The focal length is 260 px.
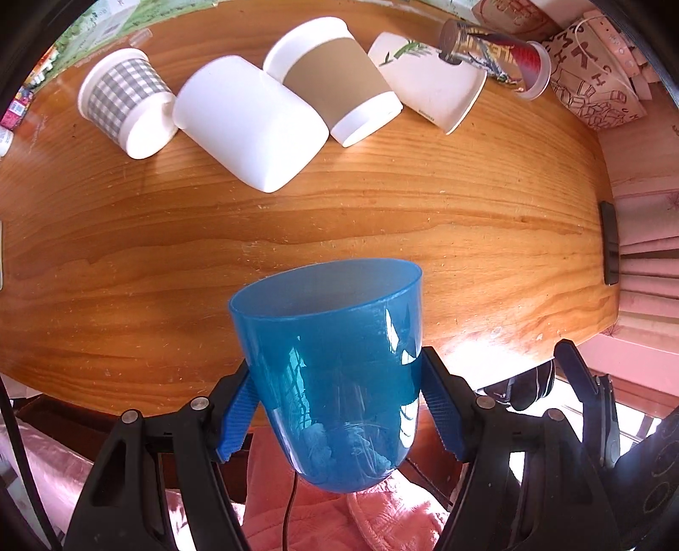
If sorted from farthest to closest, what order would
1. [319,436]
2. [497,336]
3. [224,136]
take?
[497,336]
[224,136]
[319,436]

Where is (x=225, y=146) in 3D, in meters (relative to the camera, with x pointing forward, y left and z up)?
(0.122, 0.065, 0.078)

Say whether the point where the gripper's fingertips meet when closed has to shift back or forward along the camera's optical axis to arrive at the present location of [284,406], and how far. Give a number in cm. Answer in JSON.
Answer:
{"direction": "back", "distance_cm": 5.3}

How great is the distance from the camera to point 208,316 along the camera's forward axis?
166mm

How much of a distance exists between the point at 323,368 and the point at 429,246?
0.504 feet

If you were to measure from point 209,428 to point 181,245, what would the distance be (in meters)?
0.14

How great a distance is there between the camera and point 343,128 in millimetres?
140

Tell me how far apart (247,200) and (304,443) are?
0.501 ft

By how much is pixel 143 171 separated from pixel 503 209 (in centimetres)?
31.8

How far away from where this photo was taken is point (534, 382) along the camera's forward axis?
19.51 inches

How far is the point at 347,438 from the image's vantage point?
0.261 ft

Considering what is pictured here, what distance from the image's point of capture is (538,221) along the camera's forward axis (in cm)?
22.2

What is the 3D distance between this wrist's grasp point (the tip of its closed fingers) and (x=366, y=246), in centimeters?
8.4

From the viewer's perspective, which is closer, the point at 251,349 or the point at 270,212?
the point at 251,349

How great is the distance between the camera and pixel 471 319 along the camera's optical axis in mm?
207

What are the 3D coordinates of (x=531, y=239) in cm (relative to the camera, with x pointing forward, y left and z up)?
(22.0, -20.4, 4.7)

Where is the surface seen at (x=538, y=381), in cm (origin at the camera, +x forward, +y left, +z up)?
(49.0, -50.7, -25.2)

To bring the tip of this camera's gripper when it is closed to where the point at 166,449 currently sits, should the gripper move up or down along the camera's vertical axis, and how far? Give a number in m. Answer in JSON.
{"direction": "down", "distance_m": 0.018}

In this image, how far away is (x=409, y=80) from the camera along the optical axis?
0.14m

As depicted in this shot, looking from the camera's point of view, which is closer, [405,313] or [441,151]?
[405,313]

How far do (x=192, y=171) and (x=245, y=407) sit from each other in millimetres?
165

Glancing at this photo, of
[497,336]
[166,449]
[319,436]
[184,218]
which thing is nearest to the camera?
[166,449]

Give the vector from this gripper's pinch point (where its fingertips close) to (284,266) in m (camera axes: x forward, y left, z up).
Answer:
(0.044, 0.038, 0.046)

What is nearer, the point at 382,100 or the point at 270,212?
the point at 382,100

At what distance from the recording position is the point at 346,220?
0.18 m

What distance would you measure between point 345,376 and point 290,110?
0.441 ft

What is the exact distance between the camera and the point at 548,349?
238 millimetres
